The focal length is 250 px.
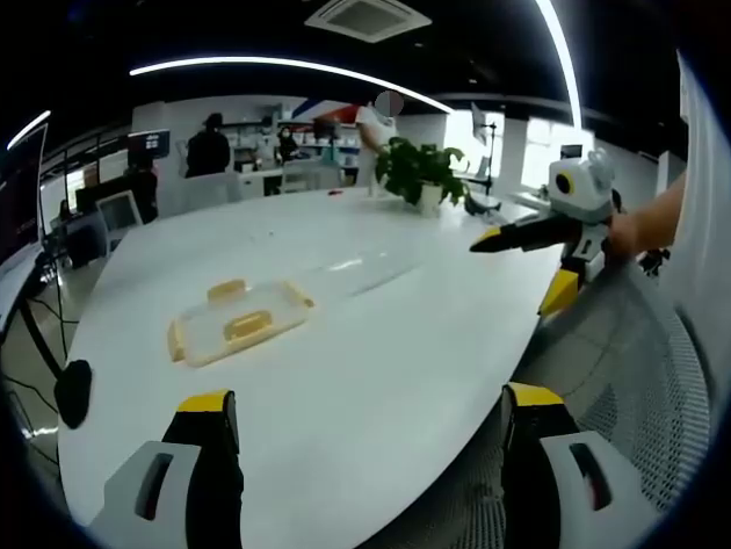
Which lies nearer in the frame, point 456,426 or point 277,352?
point 456,426

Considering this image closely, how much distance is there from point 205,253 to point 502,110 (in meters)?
6.381

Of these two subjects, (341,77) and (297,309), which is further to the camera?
(341,77)

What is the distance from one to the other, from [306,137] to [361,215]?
15.088ft

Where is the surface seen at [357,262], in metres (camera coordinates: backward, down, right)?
(-0.465, -0.022, -0.014)

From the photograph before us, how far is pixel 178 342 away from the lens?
230mm

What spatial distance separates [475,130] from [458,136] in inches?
157.99

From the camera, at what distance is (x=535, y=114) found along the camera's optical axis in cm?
365.1

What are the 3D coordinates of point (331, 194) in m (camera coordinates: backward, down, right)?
(-1.162, -0.394, -0.169)

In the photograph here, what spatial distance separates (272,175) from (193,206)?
210.5 cm

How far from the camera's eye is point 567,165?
17.6 cm

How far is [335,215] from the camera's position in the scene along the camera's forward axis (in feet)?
2.570

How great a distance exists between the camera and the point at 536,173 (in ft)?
13.645

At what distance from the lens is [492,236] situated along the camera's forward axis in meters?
0.272

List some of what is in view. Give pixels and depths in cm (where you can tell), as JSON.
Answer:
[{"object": "mesh chair", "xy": [643, 381]}, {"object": "potted plant", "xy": [418, 172], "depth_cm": 79.0}, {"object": "white table", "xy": [376, 369], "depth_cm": 24.0}, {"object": "clear plastic container", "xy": [237, 322]}]

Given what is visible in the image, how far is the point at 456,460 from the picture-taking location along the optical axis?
0.147 metres

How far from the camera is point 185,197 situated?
33.87 inches

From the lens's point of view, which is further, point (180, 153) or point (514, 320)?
point (180, 153)
